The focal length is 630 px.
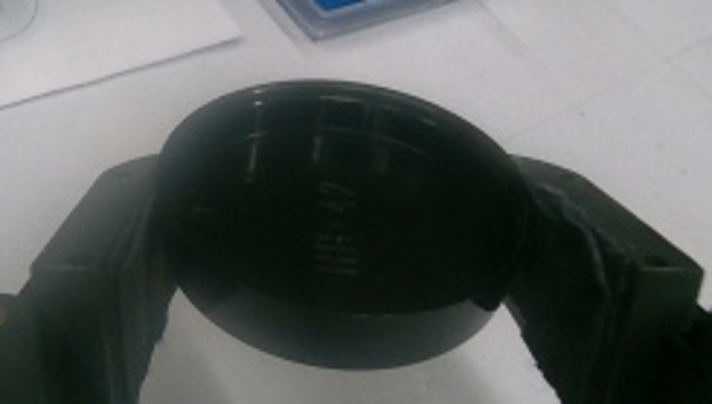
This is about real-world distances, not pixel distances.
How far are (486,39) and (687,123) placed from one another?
8.8 centimetres

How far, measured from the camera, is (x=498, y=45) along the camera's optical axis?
10.22 inches

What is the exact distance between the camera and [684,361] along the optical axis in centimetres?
7.4

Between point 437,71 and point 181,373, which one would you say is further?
point 437,71

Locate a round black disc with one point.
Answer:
(338, 219)

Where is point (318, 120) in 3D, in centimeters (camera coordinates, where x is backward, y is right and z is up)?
(-9.7, -0.6, 1.3)

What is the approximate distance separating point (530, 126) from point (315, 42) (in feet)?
0.27

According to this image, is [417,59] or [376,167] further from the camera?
[417,59]

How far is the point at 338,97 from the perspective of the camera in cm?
9.7

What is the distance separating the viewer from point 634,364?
7.6cm

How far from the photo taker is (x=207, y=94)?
7.71 inches

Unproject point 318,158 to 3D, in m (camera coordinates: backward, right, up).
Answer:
(-0.098, -0.006, 0.007)

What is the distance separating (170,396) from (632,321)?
0.341ft

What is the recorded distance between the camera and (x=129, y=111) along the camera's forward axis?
0.18 metres

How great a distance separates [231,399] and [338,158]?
0.08 metres

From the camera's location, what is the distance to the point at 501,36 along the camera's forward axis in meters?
0.26

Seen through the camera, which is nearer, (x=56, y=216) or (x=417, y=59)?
(x=56, y=216)

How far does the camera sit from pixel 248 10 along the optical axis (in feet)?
0.74
